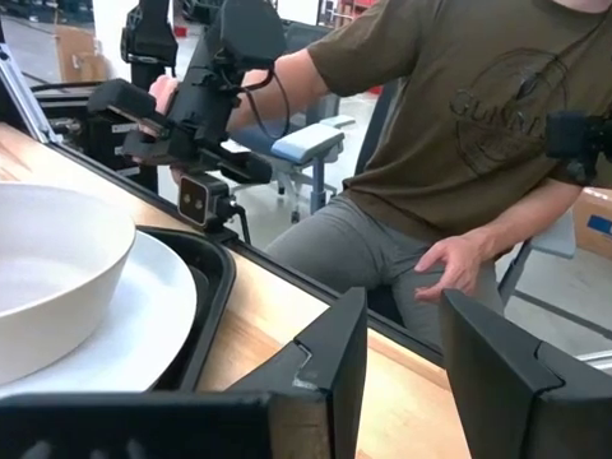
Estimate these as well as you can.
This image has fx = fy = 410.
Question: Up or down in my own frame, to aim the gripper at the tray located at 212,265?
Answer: down

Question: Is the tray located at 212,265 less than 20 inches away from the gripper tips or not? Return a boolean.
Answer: true

